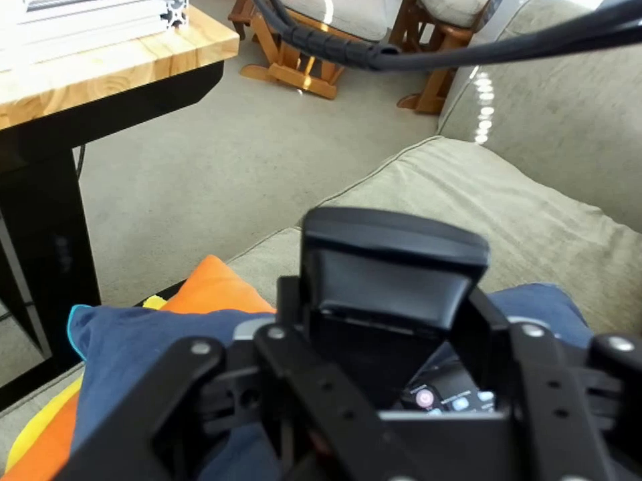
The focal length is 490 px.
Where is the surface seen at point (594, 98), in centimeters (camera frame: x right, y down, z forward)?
(58.4, -30.5, 109.8)

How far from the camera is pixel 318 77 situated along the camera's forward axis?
2.061 m

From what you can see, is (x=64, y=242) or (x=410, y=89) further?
(x=410, y=89)

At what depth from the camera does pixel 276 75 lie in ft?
6.730

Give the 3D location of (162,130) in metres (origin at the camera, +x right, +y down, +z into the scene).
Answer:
(-0.551, -0.383, 1.674)

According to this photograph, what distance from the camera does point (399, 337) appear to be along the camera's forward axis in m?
0.146

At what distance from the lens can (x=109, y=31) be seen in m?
0.589

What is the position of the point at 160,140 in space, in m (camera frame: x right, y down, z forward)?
(-0.545, -0.339, 1.630)

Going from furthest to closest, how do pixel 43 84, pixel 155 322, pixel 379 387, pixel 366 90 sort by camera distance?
pixel 366 90 > pixel 43 84 > pixel 155 322 > pixel 379 387

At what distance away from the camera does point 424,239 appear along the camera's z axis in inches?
5.75

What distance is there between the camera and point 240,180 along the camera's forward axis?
1.577m

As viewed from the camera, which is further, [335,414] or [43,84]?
[43,84]

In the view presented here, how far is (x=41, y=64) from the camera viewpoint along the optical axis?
0.524 meters

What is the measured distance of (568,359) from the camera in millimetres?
123

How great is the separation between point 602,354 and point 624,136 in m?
1.141

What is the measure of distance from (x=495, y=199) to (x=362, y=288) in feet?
3.183

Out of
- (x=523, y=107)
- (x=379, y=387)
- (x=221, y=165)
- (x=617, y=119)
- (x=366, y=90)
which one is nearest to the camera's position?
(x=379, y=387)

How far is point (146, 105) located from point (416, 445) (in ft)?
2.050

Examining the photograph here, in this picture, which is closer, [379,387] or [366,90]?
[379,387]

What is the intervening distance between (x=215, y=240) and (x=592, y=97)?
0.971m

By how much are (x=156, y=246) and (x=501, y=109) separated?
94.0 centimetres

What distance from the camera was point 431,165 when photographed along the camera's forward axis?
1.090 meters

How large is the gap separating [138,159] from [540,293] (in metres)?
1.406
